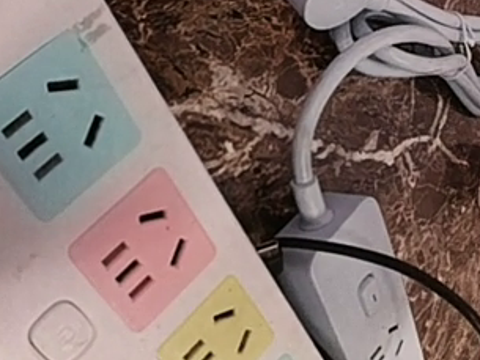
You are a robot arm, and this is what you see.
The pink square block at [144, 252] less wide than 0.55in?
no
